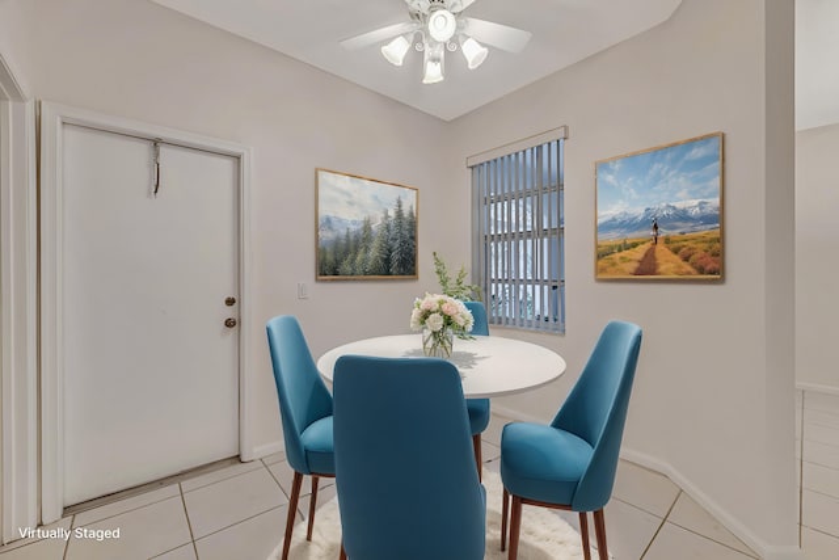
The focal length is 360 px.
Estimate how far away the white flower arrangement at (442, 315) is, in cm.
150.3
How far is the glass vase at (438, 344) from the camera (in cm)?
155.3
